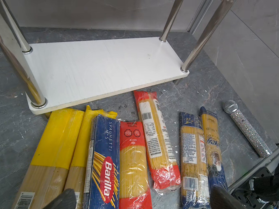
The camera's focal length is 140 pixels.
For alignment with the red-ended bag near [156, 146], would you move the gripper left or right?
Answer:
right
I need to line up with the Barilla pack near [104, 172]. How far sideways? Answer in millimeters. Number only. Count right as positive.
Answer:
-78
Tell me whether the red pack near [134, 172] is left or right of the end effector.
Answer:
left
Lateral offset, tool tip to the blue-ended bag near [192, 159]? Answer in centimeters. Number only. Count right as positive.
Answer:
+14.6
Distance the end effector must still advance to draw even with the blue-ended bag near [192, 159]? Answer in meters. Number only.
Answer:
0.244
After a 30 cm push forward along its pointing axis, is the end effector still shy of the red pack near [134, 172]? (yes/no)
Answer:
No
